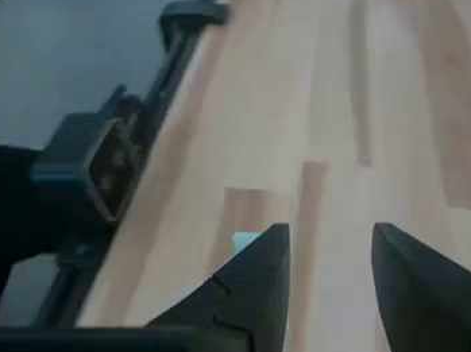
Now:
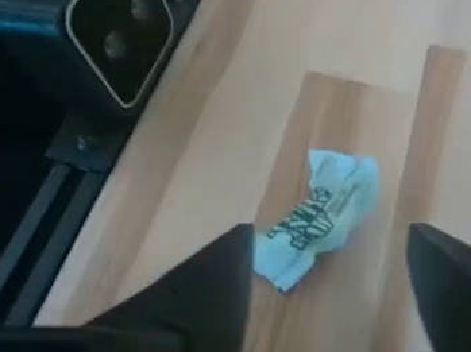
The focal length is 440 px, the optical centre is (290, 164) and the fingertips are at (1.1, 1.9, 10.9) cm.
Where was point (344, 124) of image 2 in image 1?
[254, 215]
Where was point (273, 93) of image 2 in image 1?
[207, 203]
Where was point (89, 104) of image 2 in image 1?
[86, 223]
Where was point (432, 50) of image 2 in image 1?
[305, 165]
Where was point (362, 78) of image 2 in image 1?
[262, 187]
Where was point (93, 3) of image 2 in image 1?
[96, 159]
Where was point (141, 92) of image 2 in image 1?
[119, 212]
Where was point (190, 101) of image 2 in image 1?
[152, 215]
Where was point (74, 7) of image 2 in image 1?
[91, 162]
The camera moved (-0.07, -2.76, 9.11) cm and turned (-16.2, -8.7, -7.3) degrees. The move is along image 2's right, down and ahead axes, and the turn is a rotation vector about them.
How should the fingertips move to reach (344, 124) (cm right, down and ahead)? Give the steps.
In image 1: (254, 215)
Lens distortion: small
Corrected for the turn = (254, 215) rotated by (16.2, 8.7, 7.3) degrees = (323, 89)
Parallax in y = 89 − 124 = -35 px
Pixels from centre = 89 − 164 = -75 px
Depth = (focal length × move down − pixels from centre × move ahead) / parallax = (440 × (-2.76) − (-75) × 9.11) / (-35) = (-1214.4 − (-683.25)) / (-35) = -531.15 / (-35) = 15.2 cm
Right of the camera = (x − centre x) × depth / focal length = (344 − 290) × 15.2 / 440 = 1.9 cm
Down from the camera = (y − centre y) × depth / focal length = (124 − 164) × 15.2 / 440 = -1.4 cm
From the fingertips = (right, down, depth) − fingertips = (1.9, -1.4, 15.2) − (1.1, 1.9, 10.9) = (0.8, -3.3, 4.3) cm
Between the fingers? no
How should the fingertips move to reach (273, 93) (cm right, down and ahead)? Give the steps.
In image 1: (207, 203)
Lens distortion: small
Corrected for the turn = (207, 203) rotated by (16.2, 8.7, 7.3) degrees = (278, 71)
Parallax in y = 71 − 93 = -22 px
Pixels from centre = 71 − 164 = -93 px
Depth = (focal length × move down − pixels from centre × move ahead) / parallax = (440 × (-2.76) − (-93) × 9.11) / (-22) = (-1214.4 − (-847.23)) / (-22) = -367.17 / (-22) = 16.7 cm
Right of the camera = (x − centre x) × depth / focal length = (273 − 290) × 16.7 / 440 = -0.6 cm
Down from the camera = (y − centre y) × depth / focal length = (93 − 164) × 16.7 / 440 = -2.7 cm
From the fingertips = (right, down, depth) − fingertips = (-0.6, -2.7, 16.7) − (1.1, 1.9, 10.9) = (-1.7, -4.6, 5.8) cm
Between the fingers? no
